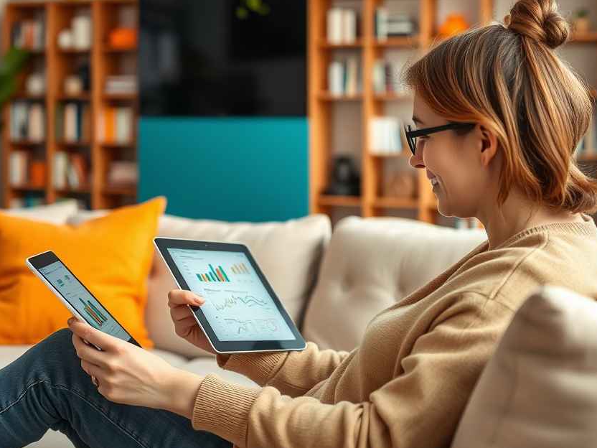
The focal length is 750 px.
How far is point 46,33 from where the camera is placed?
540 cm

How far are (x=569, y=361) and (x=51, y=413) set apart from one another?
874 mm

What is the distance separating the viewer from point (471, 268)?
102 cm

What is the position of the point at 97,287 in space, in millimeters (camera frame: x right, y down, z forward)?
(-583, 184, 2169)

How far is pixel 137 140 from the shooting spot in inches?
206

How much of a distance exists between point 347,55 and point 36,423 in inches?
162

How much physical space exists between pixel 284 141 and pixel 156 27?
121 centimetres

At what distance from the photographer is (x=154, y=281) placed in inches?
91.1

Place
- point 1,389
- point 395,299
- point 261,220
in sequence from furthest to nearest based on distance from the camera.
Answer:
point 261,220
point 395,299
point 1,389

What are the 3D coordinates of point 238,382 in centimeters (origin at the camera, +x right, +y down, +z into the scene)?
(-16, 41, 196)

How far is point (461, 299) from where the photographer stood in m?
0.95

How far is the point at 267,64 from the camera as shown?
4817 mm

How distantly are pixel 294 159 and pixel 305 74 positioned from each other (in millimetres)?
542

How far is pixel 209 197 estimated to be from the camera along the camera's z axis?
16.2 feet

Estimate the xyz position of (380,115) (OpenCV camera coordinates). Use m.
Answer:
(0.55, -0.72, 4.99)

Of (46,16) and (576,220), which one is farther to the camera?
(46,16)

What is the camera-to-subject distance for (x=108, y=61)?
5422 mm

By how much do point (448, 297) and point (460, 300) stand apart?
0.02 metres

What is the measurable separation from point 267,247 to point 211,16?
3046 mm

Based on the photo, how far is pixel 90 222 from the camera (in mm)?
2322

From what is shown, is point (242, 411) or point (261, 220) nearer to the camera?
point (242, 411)

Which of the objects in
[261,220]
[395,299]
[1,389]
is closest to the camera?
[1,389]

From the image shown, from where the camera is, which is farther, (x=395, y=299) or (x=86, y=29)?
(x=86, y=29)
